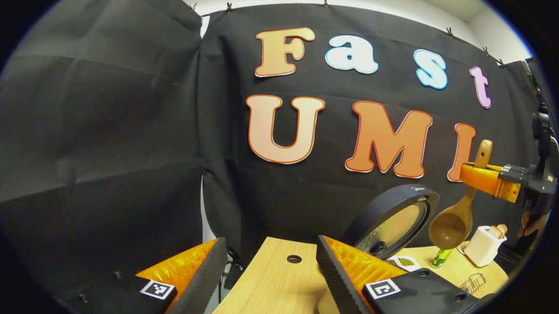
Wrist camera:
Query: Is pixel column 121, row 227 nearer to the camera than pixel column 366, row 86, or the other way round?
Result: pixel column 121, row 227
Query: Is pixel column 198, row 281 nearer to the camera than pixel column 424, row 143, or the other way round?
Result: pixel column 198, row 281
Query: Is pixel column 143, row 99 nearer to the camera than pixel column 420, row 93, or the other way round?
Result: pixel column 143, row 99
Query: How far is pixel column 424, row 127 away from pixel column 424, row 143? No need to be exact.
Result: 8 cm
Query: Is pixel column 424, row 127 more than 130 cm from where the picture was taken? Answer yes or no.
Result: no
